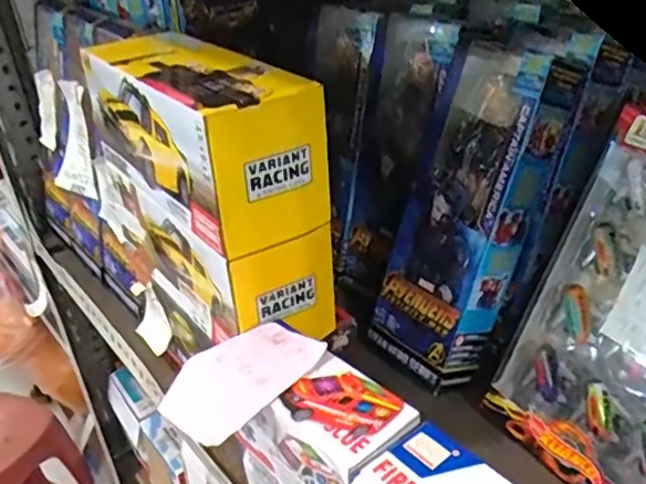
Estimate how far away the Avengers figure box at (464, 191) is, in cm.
58.8
